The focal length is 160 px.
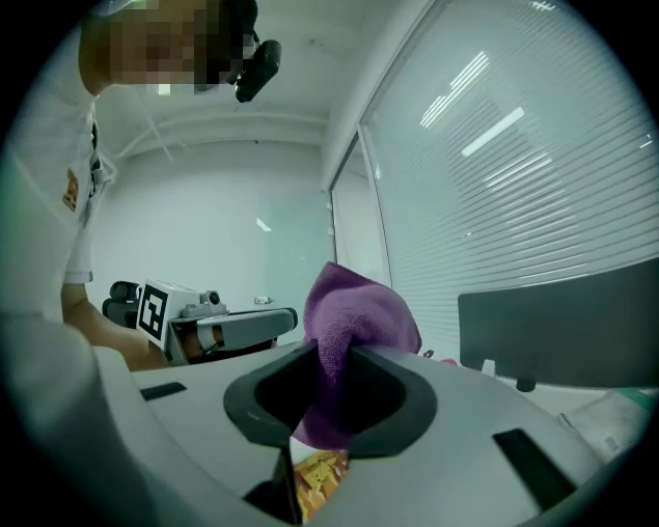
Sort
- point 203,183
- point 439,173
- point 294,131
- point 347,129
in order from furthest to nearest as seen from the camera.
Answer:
point 294,131 > point 203,183 > point 347,129 > point 439,173

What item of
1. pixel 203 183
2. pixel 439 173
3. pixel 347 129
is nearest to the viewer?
pixel 439 173

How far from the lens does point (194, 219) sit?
158.9 cm

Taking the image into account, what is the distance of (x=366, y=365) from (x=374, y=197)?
1011mm

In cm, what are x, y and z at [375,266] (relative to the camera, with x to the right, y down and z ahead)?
(39.6, 2.3, 132.9)

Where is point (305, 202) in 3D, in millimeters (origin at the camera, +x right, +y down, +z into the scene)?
(-301, -764, 1887)

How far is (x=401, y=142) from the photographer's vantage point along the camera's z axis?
0.674 metres

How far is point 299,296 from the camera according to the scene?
1645mm

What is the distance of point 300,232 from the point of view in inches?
70.57

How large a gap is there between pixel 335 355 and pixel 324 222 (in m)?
1.857

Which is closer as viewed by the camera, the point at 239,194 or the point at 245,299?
the point at 245,299

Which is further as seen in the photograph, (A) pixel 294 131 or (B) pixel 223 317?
(A) pixel 294 131

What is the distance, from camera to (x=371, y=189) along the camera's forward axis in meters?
0.952

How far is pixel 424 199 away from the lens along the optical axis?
0.579 m

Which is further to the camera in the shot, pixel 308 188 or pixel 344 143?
pixel 308 188

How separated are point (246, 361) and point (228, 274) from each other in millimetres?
1837

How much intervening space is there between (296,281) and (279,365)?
1.647 meters

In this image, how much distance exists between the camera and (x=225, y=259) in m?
1.582

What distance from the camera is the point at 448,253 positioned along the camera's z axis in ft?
1.584

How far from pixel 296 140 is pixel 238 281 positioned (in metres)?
2.274

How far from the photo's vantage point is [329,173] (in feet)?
5.971

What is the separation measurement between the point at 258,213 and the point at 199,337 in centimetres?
191.5

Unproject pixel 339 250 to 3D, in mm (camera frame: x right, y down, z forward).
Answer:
(121, -151, 1813)
